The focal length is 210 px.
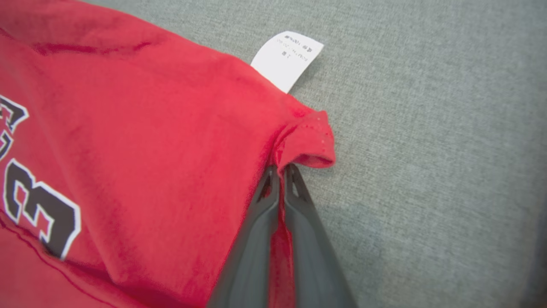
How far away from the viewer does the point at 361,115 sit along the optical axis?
10.8cm

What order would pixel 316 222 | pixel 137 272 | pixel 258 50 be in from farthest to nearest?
1. pixel 258 50
2. pixel 137 272
3. pixel 316 222

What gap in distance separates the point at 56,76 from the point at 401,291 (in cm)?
22.3

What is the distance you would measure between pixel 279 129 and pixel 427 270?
0.294 ft

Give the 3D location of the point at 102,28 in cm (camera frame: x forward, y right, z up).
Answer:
(12.4, -10.4, 7.5)

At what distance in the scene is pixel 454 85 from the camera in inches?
4.18

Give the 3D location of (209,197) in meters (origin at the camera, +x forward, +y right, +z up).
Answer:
(0.102, -0.030, -0.022)

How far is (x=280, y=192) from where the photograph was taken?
0.265 ft

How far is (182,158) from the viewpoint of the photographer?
107 millimetres

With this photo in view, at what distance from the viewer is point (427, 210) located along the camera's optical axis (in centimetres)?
9.4

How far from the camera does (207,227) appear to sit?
0.326 ft

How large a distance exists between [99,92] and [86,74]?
17mm

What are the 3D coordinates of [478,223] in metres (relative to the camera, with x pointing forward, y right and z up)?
(0.091, 0.092, -0.032)

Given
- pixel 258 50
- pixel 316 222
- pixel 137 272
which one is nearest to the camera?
pixel 316 222

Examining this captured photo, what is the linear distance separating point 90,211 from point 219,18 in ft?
0.440

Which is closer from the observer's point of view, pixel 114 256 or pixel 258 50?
pixel 114 256

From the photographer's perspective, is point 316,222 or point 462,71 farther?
point 462,71

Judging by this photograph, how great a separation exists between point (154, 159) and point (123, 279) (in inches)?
2.31

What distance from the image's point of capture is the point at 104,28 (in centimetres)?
12.4

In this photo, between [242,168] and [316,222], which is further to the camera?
[242,168]

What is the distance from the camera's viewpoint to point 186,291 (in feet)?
0.309

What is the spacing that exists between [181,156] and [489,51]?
174 millimetres

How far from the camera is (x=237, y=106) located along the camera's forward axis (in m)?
0.106
